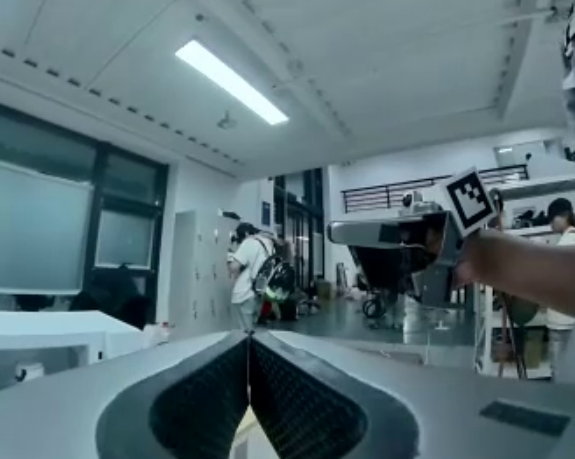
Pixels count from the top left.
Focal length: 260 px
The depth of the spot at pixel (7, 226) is 70.3 inches.
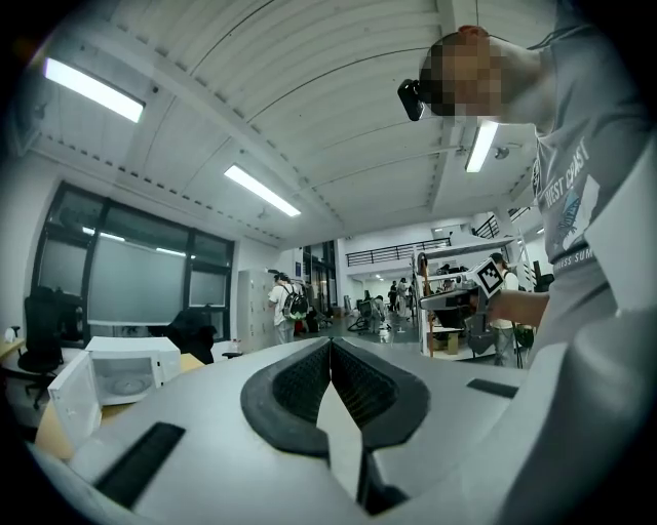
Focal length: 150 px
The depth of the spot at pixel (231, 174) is 55.0 inches.
